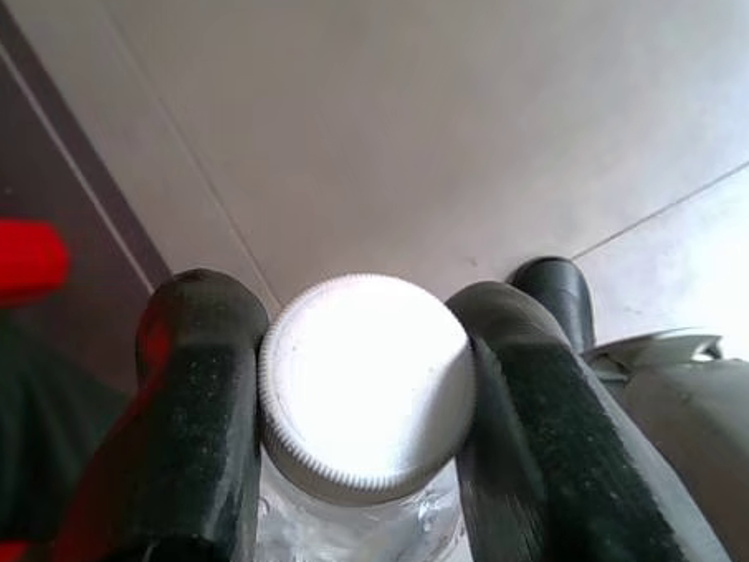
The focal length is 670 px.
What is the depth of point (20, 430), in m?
0.311
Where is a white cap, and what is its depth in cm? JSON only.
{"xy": [366, 374], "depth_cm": 8.1}
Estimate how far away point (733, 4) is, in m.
0.569
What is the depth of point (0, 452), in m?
0.298
